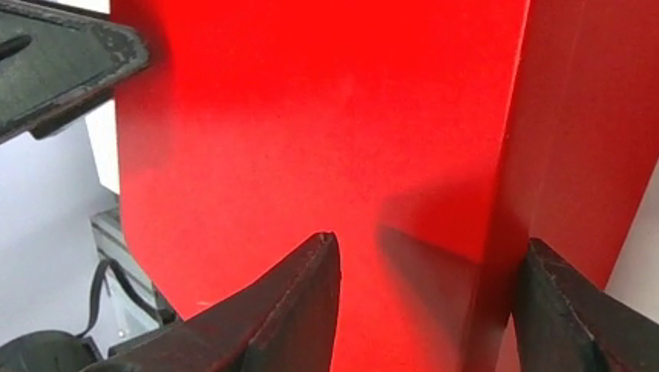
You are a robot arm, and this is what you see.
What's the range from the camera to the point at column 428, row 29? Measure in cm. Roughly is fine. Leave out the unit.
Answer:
12
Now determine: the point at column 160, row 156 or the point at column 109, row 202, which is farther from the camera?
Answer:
point at column 109, row 202
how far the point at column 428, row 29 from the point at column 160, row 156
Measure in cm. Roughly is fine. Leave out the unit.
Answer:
16
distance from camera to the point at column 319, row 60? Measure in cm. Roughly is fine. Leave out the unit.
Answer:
16
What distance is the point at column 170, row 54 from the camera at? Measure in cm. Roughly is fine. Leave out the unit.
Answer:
23
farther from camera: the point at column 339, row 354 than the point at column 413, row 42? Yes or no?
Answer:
Yes
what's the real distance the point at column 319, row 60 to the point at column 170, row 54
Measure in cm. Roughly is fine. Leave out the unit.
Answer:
9
